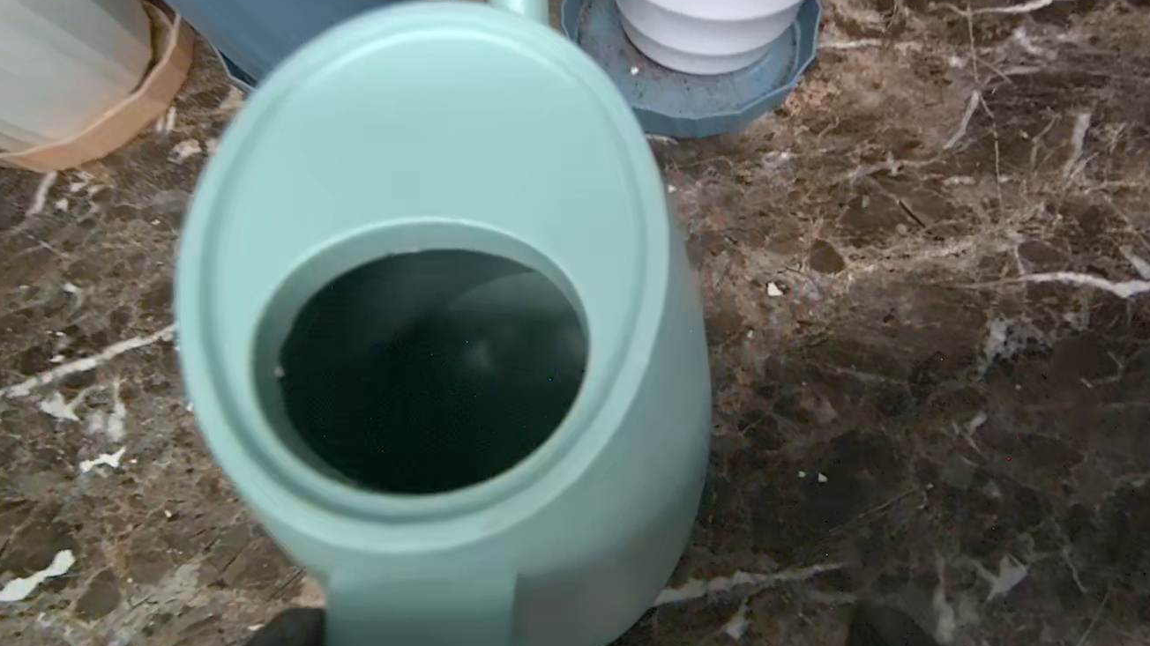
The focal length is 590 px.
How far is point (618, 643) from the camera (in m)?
0.22
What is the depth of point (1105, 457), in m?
0.24
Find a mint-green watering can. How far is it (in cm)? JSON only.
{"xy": [457, 120], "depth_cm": 10.1}
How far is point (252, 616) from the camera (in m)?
0.23
